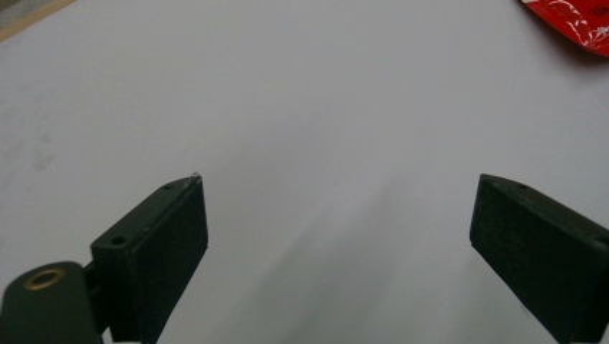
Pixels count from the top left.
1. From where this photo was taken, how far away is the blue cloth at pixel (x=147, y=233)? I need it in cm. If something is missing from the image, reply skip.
skip
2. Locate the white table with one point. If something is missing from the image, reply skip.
(x=287, y=108)
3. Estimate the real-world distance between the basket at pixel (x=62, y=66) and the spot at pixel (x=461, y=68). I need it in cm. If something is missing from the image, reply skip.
skip
